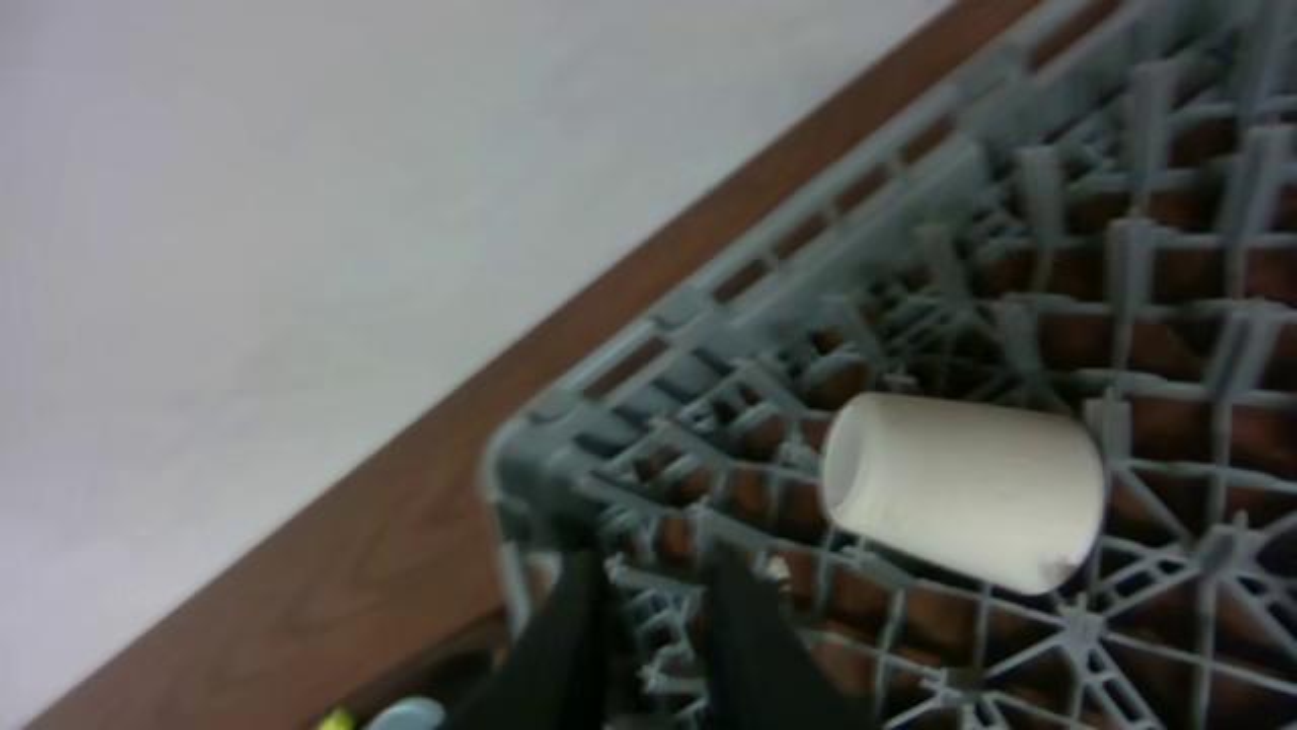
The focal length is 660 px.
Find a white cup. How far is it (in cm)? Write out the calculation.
Pixel: (961, 483)
Edges: (949, 568), (976, 404)
Size in pixels = √((976 − 949)² + (568 − 404)²) = 166 px
Physical size ≈ 6.2 cm
Depth = focal length × physical size / size in pixels = 660 × 6.2 / 166 = 24.7 cm
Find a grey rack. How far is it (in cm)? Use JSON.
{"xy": [1034, 260], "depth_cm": 34.7}
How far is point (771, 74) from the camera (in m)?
0.456
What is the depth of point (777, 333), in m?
0.399
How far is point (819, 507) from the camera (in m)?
0.362
